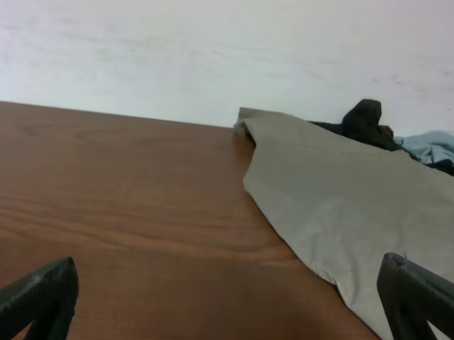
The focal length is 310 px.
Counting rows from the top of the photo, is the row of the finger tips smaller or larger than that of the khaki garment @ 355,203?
The row number is larger for the finger tips.

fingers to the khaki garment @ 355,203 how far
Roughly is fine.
Around 0.32m to the khaki garment @ 355,203.

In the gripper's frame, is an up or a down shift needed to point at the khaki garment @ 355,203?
Go down.

